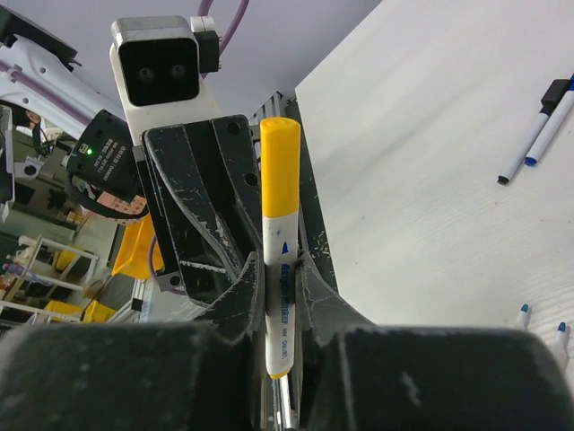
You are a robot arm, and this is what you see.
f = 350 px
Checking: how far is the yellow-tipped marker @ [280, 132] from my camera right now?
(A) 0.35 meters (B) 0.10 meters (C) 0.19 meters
B

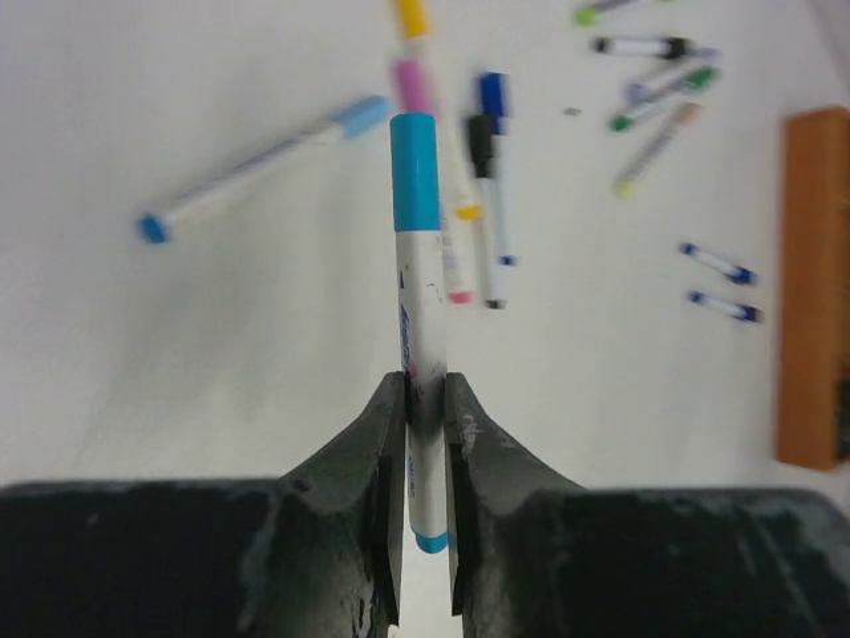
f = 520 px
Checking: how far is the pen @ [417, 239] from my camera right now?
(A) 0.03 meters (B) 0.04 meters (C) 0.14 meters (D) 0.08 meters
C

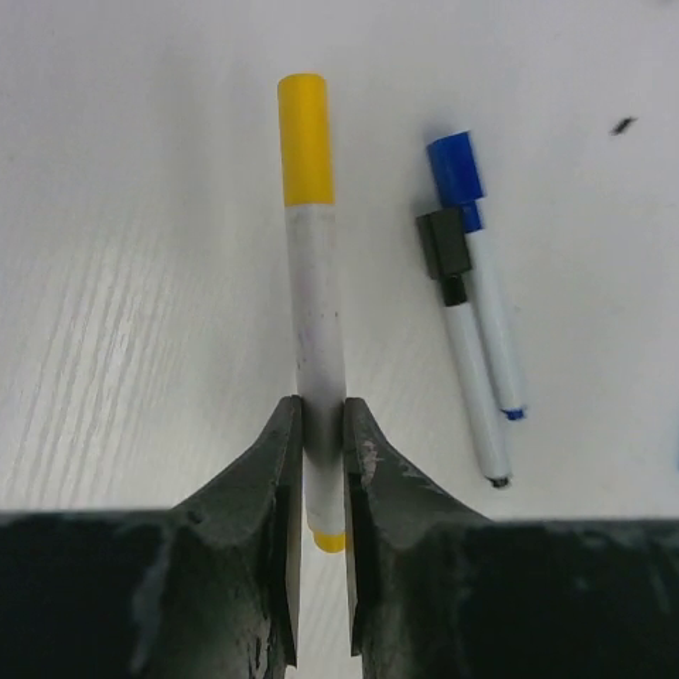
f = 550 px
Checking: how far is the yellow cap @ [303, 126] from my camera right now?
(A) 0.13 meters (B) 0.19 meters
A

